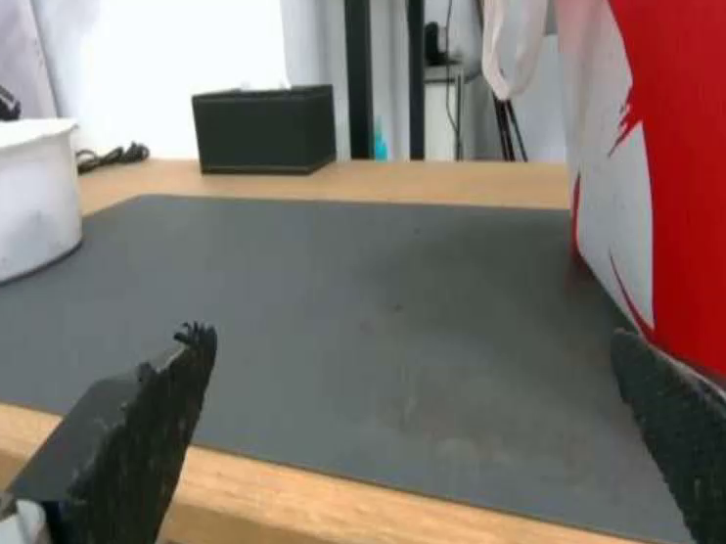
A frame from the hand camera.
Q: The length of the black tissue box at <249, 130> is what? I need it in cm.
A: About 22.8 centimeters, I think.
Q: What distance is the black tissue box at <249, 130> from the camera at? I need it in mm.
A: Depth: 759 millimeters.
